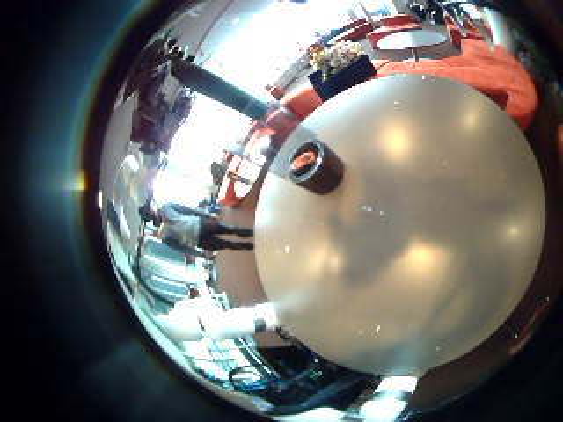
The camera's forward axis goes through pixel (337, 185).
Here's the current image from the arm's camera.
Prompt: Does the spot at pixel [243, 280] sit beyond the 3500 millimetres mark from the camera?
A) No
B) Yes
Response: A

Prompt: From the camera's point of view, is the spot at pixel [379, 257] or the spot at pixel [430, 94] farther away?
A) the spot at pixel [379, 257]
B) the spot at pixel [430, 94]
Response: B

Prompt: Is the spot at pixel [277, 127] nearer the camera than the spot at pixel [342, 229] is?
A) No
B) Yes
Response: B

Prompt: Depth-wise, the spot at pixel [358, 264] or the spot at pixel [282, 87]: which comes first?
A) the spot at pixel [358, 264]
B) the spot at pixel [282, 87]
Response: A

Prompt: How far is the spot at pixel [243, 280] away from the spot at pixel [277, 127]?
A) 2718 millimetres
B) 3971 millimetres
C) 1861 millimetres
D) 5800 millimetres
Response: A

